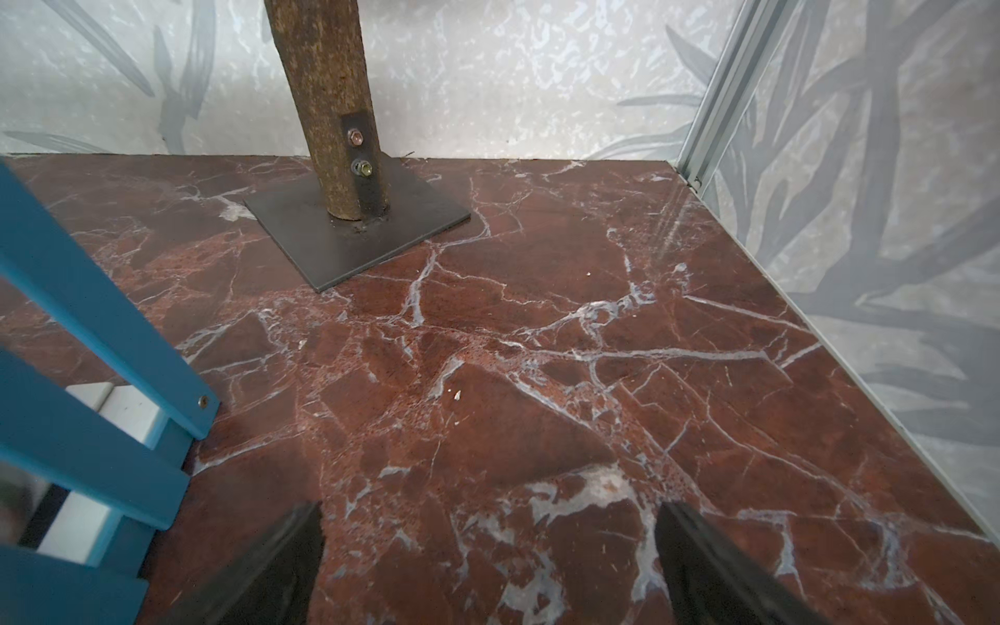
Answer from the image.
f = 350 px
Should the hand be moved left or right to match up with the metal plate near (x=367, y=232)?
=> Left.
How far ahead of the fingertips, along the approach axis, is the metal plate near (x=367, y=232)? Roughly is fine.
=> ~9 in.
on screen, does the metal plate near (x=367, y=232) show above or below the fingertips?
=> Above.
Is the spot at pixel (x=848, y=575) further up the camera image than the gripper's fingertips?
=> No.
